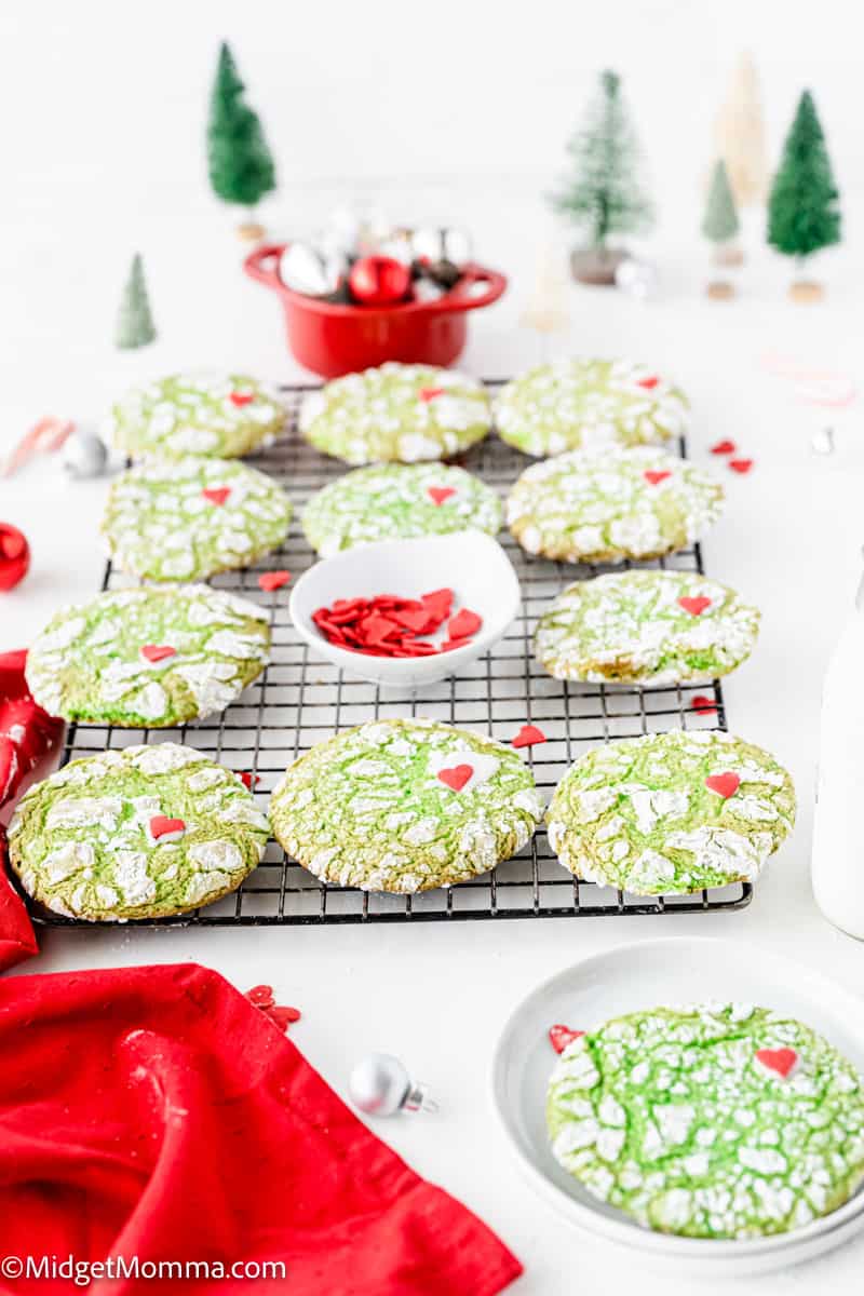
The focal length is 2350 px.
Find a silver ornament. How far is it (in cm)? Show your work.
Position in the image: (387, 1088)
Opposite edges: (350, 1075), (436, 1107)
Size in the image = √((436 − 350)² + (1107 − 1075)²) = 92 px
Physical size ≈ 3.1 cm
Distance = focal length × physical size / size in the image = 2350 × 3.1 / 92 = 79.2 cm
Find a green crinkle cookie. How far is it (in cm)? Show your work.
Position in the image: (404, 808)
Opposite edges: (272, 812), (539, 799)
Size in the image = √((539 − 272)² + (812 − 799)²) = 267 px
Physical size ≈ 9.8 cm
Distance = focal length × physical size / size in the image = 2350 × 9.8 / 267 = 86.3 cm
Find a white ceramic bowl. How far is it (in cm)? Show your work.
Position in the image: (410, 581)
Opposite edges: (292, 617), (517, 583)
Size in the image = √((517 − 292)² + (617 − 583)²) = 228 px
Physical size ≈ 9.4 cm
Distance = focal length × physical size / size in the image = 2350 × 9.4 / 228 = 96.9 cm
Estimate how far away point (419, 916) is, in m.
0.84
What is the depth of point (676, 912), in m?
0.84
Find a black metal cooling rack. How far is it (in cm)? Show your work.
Position in the image: (454, 701)
Opposite edges: (70, 727), (723, 727)
Size in the image = 723 − 70 = 653 px
Physical size ≈ 26.0 cm
Distance = focal length × physical size / size in the image = 2350 × 26.0 / 653 = 93.6 cm
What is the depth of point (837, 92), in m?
1.35
